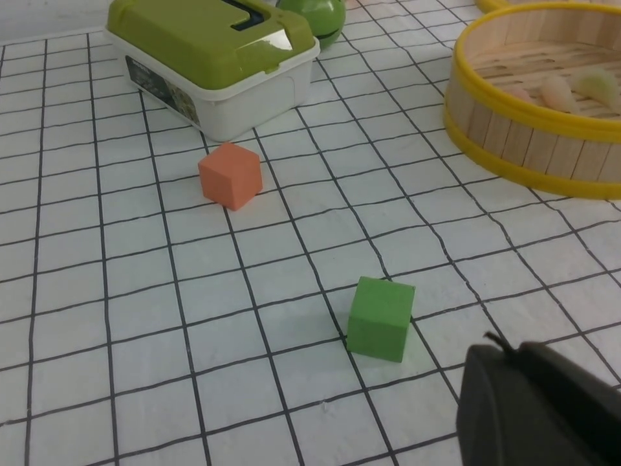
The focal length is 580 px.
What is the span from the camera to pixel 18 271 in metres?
0.42

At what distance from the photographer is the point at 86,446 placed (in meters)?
0.32

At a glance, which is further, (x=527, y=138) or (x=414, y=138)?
(x=414, y=138)

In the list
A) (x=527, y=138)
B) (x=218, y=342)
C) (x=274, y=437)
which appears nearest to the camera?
(x=274, y=437)

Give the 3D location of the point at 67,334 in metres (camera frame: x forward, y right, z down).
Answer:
(0.376, -0.159, 0.067)

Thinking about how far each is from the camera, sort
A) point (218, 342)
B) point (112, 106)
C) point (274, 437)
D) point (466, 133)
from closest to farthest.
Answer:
point (274, 437) → point (218, 342) → point (466, 133) → point (112, 106)

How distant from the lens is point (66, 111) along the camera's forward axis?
1.911 ft

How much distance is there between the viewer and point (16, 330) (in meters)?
0.38

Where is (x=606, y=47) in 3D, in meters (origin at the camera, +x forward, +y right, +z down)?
(0.578, 0.282, -0.177)

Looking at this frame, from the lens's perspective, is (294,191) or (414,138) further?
(414,138)

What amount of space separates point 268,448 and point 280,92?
1.100 ft

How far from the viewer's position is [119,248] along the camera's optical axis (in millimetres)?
435

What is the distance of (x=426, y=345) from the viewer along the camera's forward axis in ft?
1.20

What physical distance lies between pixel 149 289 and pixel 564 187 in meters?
0.33

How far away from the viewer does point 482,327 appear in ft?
1.24

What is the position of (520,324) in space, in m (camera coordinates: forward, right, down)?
(0.379, 0.133, 0.058)

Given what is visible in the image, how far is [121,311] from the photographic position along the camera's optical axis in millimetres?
389

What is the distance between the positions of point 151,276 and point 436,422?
21.6 cm

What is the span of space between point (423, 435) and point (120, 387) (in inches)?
7.01

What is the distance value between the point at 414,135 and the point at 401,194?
8.7cm

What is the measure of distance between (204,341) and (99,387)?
2.67 inches

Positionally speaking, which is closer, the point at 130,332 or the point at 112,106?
the point at 130,332

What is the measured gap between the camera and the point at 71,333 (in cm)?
37.7
